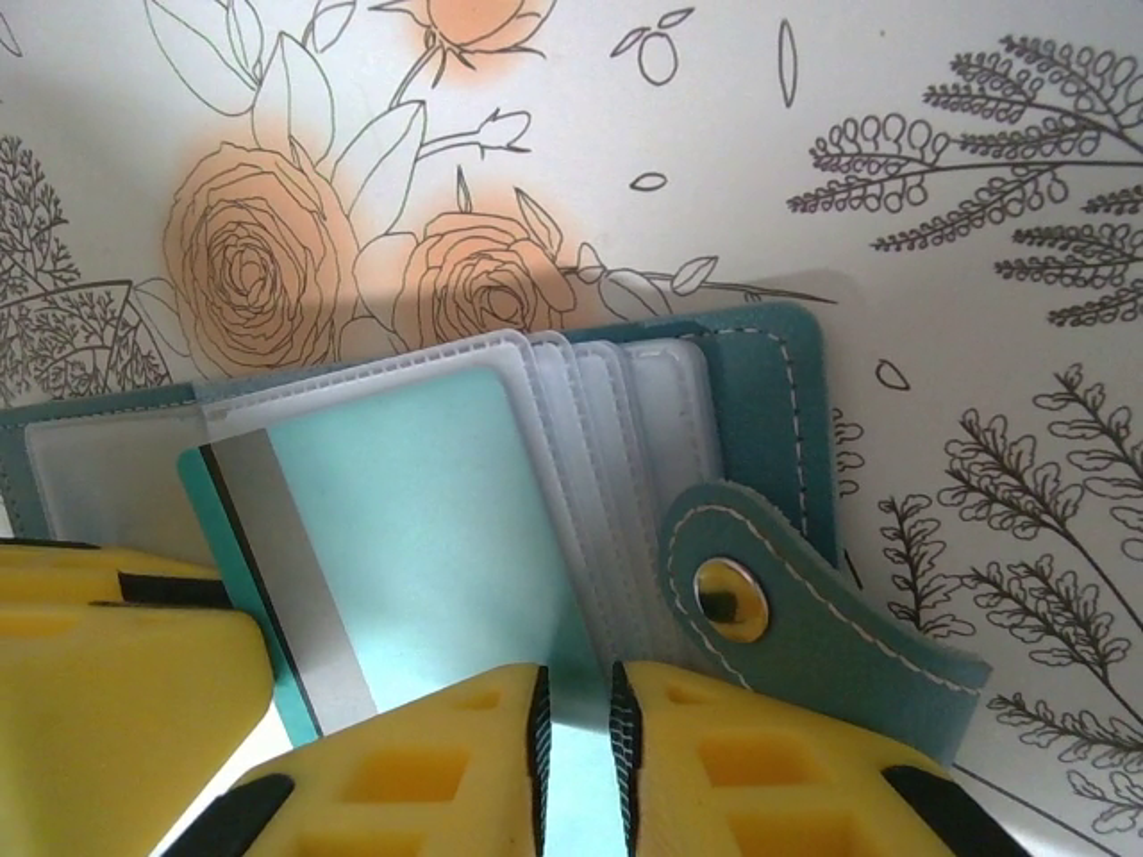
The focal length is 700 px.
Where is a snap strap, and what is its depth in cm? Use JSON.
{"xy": [759, 599], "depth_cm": 7.5}
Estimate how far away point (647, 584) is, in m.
0.09
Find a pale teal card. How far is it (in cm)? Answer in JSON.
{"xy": [420, 538], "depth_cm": 9.2}
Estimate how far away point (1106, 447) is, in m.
0.07
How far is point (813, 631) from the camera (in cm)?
7.4
